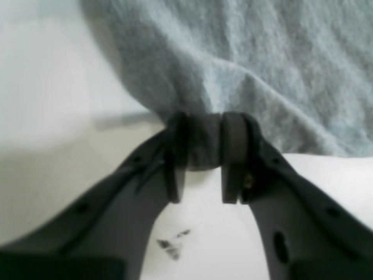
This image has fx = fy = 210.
The real-world distance between the grey fabric located at column 203, row 144 and the point at column 226, row 14 is approximately 80 mm.
The real-world distance between the point at column 145, row 214 and the point at column 228, row 73 is approximately 83 mm.
The real-world distance between the point at column 294, row 74 and the point at column 127, row 80 is approximately 99 mm.
